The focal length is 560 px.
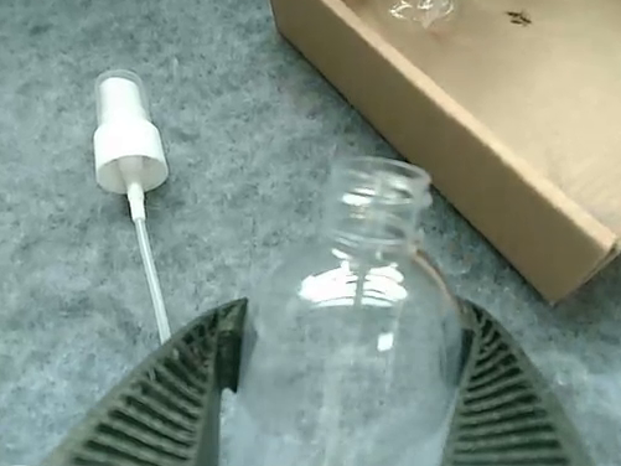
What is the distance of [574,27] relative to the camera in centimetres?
22.2

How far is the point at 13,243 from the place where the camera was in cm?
19.2

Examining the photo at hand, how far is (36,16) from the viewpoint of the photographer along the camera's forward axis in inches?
9.29

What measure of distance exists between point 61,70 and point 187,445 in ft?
0.61

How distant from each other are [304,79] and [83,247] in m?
0.10

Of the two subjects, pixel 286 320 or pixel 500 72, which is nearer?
pixel 286 320

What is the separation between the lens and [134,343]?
0.18 meters

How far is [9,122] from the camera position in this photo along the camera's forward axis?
0.21 m

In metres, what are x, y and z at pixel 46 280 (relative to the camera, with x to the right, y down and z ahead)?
(-0.086, 0.016, 0.186)

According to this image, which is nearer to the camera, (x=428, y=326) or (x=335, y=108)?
(x=428, y=326)

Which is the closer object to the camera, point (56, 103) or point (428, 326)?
point (428, 326)

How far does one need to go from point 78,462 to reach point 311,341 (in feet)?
0.15

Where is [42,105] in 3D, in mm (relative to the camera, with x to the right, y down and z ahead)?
(-103, -49, 216)

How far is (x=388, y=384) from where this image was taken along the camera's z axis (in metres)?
0.11

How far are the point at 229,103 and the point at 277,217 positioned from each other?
0.05m

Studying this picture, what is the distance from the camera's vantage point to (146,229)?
0.632 ft

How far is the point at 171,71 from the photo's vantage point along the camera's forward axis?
221 millimetres

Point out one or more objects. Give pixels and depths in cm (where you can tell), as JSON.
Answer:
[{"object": "cardboard box", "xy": [505, 156], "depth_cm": 15.0}, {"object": "uncapped clear bottle", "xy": [371, 306]}]
